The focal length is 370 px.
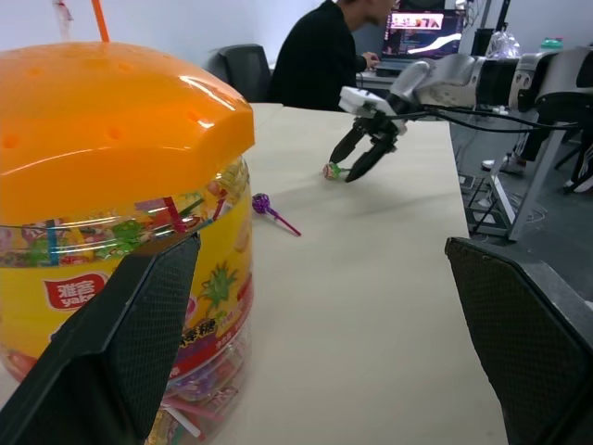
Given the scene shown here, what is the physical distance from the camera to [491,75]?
1.395 ft

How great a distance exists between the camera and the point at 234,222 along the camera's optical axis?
161 mm

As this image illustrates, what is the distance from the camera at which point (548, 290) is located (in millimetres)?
66

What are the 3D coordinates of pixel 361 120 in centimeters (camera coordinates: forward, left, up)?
(51.0, -9.4, 14.7)

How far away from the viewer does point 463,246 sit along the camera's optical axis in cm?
9.5

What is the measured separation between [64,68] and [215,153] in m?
0.061

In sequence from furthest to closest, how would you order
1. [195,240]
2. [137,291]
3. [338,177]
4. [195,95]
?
[338,177] > [195,95] > [195,240] > [137,291]

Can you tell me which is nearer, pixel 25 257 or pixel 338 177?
pixel 25 257

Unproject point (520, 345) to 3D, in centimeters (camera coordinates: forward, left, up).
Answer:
(6.9, -4.3, -2.3)

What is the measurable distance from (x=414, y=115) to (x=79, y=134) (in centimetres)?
45.4

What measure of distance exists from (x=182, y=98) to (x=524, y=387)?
0.130 m

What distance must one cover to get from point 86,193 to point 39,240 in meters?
0.025

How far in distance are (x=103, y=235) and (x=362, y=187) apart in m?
0.456

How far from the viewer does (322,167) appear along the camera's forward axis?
0.595 metres

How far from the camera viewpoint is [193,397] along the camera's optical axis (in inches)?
7.74

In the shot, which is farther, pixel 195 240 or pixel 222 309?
pixel 222 309

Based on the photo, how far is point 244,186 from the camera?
0.166m

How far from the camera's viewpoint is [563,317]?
61mm

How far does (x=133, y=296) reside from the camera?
0.064 metres

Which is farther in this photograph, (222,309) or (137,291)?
(222,309)

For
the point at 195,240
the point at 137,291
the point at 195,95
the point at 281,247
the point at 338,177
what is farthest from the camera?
the point at 338,177

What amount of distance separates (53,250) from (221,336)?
89mm

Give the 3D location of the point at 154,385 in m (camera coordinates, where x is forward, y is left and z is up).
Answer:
(0.071, 0.027, -0.031)
